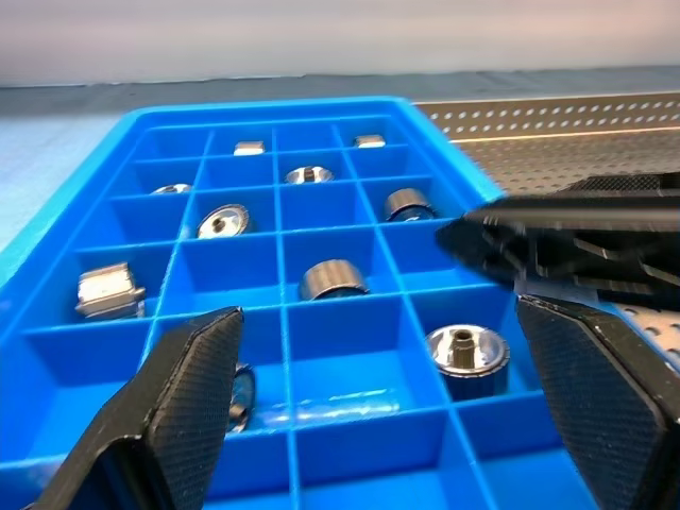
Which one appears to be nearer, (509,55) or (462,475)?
(462,475)

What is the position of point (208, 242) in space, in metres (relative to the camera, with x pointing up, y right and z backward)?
(0.008, -0.068, -0.215)

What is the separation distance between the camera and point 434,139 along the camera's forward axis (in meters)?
0.282

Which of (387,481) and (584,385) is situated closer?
(584,385)

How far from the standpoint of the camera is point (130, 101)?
1.818 feet

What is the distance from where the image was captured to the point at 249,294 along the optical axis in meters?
0.230

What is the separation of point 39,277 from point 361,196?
16.7 cm

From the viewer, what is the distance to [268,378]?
0.604ft

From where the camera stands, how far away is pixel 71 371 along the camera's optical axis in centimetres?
17.5

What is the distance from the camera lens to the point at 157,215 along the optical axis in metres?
0.260

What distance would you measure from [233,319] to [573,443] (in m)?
0.074

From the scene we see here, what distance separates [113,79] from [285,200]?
517mm

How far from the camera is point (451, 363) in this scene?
0.163 m

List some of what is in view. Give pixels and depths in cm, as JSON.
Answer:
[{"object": "roller", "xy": [468, 351], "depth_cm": 16.5}]

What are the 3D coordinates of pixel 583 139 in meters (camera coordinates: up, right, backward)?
(0.131, 0.264, -0.454)

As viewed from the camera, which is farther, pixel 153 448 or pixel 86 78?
pixel 86 78

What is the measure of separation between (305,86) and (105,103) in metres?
0.270

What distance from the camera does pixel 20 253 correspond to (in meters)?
0.173
